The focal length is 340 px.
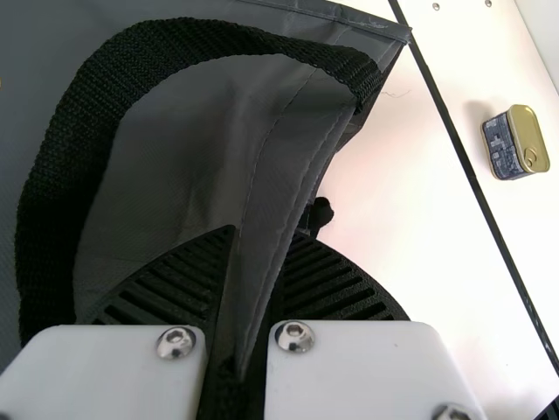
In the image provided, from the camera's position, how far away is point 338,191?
0.381m

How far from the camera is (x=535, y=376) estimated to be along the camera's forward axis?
0.436 m

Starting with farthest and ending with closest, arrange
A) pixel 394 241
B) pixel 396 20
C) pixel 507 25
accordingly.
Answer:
pixel 507 25 → pixel 396 20 → pixel 394 241

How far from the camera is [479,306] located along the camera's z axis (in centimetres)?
42.5

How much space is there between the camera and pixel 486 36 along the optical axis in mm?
556

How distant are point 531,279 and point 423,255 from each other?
19.9 cm

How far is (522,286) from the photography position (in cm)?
46.5

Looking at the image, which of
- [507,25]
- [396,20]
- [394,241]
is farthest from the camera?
[507,25]

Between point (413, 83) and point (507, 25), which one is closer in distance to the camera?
point (413, 83)

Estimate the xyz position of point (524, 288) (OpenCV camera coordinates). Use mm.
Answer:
(338, 116, 465)

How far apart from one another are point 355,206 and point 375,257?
2.42 inches

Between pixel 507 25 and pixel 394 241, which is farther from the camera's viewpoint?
pixel 507 25

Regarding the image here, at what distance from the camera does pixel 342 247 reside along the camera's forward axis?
0.367 m

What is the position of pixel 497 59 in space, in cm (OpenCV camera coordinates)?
(35.7, -23.7, 55.2)

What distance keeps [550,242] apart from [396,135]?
12.13 inches

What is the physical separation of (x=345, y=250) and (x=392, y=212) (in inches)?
3.27

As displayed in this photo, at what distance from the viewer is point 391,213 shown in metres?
0.403

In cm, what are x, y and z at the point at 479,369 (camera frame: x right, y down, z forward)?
(23.9, 19.7, 40.3)

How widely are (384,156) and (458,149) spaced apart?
0.443ft

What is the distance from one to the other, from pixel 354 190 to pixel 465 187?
185mm

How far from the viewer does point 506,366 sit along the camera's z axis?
16.58 inches

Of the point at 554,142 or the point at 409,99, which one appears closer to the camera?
the point at 409,99

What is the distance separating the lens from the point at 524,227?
494mm
